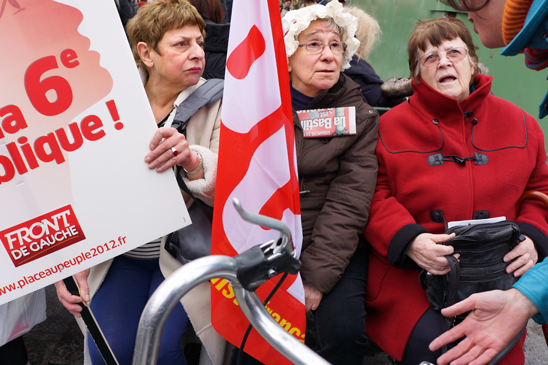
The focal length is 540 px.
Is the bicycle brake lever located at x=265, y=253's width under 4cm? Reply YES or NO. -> NO
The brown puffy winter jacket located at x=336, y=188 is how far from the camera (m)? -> 1.421m
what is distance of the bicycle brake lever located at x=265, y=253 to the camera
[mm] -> 794mm
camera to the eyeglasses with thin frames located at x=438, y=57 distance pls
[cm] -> 145.7cm
